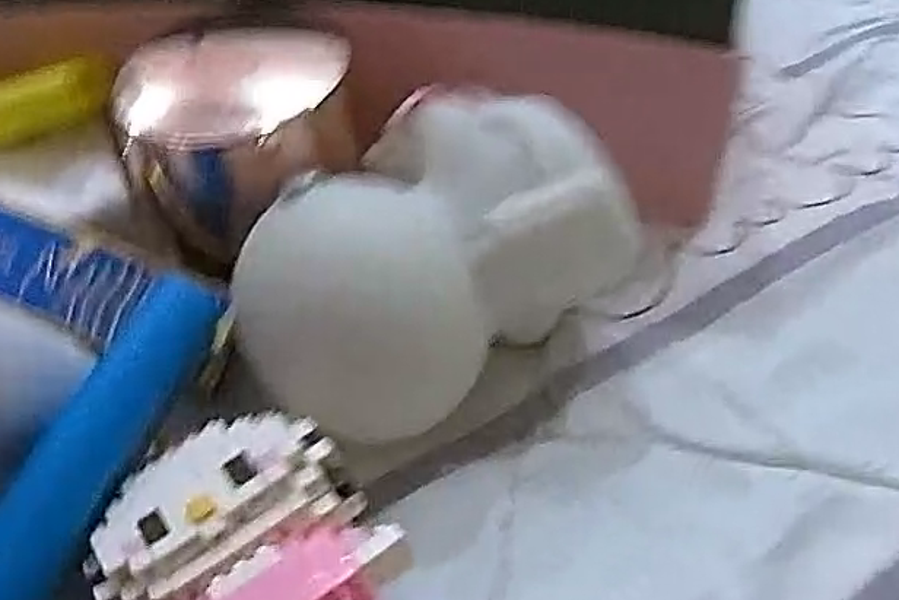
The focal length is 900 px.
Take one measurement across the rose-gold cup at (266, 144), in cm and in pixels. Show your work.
Physical size ≈ 4.4 cm
Opposite edges: (118, 156), (354, 138)
Apparent size = √((354 − 118)² + (156 − 138)²) = 237 px
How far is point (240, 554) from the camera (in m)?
0.124
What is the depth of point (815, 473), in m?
0.154
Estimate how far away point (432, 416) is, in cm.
14.9
